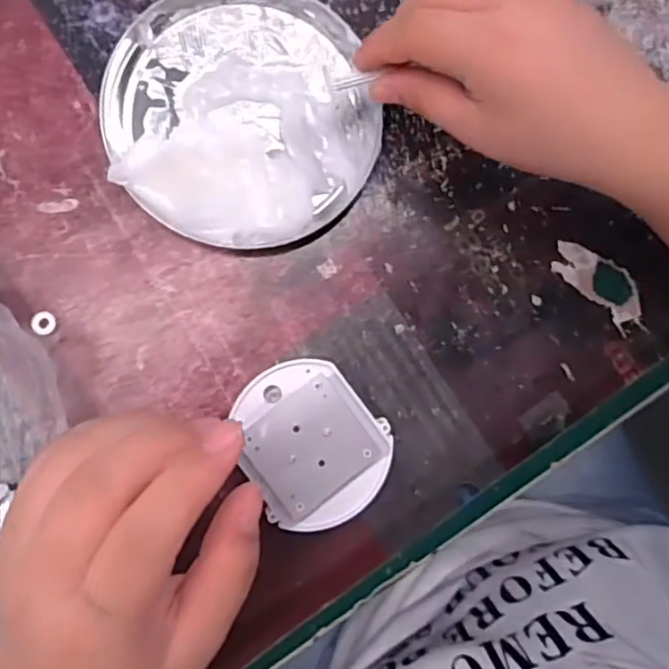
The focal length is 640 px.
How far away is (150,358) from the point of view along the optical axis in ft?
0.996

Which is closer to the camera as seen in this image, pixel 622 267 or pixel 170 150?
pixel 170 150

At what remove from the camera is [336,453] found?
10.52 inches

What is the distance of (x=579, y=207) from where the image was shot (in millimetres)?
320

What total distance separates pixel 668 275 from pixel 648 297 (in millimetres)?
14

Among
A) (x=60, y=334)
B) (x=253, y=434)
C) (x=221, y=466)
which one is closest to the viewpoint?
(x=221, y=466)

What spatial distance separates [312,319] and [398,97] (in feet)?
0.360

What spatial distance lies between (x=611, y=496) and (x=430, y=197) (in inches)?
12.80

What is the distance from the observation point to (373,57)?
0.858ft

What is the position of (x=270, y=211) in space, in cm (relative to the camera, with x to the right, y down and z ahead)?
(-2.9, -5.6, 29.2)

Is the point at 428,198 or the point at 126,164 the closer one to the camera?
the point at 126,164

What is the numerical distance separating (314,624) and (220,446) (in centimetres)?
16.3

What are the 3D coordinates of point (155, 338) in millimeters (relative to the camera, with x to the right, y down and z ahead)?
(-83, 2, 304)

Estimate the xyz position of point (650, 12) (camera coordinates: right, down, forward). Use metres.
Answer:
(0.170, -0.172, 0.330)

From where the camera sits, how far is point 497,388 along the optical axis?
12.42 inches

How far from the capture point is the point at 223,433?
0.187m

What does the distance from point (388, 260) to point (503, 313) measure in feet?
0.207

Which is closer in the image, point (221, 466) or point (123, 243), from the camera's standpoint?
point (221, 466)

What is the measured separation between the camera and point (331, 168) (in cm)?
30.7

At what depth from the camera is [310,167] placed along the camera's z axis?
30.5 centimetres

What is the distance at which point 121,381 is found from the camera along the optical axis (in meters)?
0.302

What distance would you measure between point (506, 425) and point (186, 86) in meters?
0.226

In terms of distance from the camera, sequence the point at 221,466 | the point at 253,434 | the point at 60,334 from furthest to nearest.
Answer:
the point at 60,334
the point at 253,434
the point at 221,466
